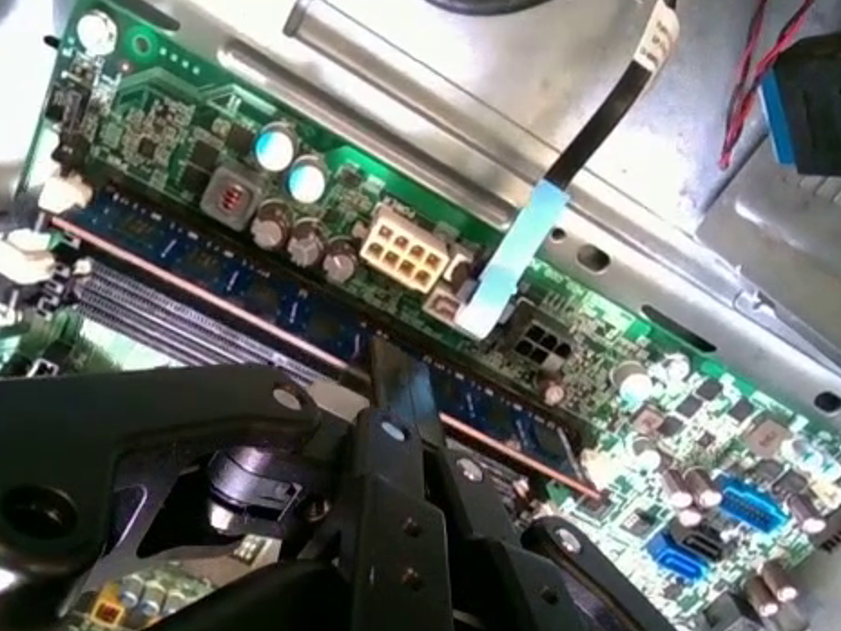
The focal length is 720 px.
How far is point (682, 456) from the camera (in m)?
0.200
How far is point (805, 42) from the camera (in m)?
0.123
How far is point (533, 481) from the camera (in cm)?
19.4
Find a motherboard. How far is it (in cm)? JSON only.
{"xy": [231, 232], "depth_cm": 16.5}
